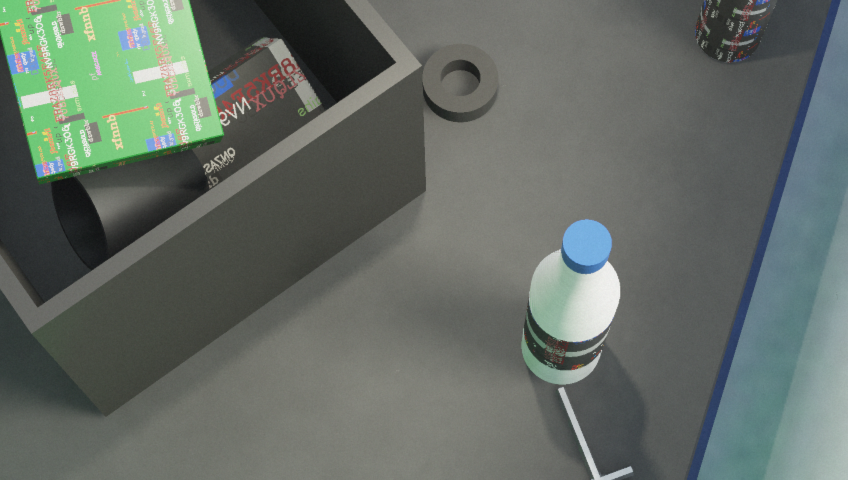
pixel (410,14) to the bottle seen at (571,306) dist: 36.1 cm.
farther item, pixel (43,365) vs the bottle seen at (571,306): Pixel (43,365).
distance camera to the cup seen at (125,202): 105.0 cm.
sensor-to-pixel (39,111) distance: 101.1 cm.
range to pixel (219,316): 113.9 cm.
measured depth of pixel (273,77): 115.2 cm.
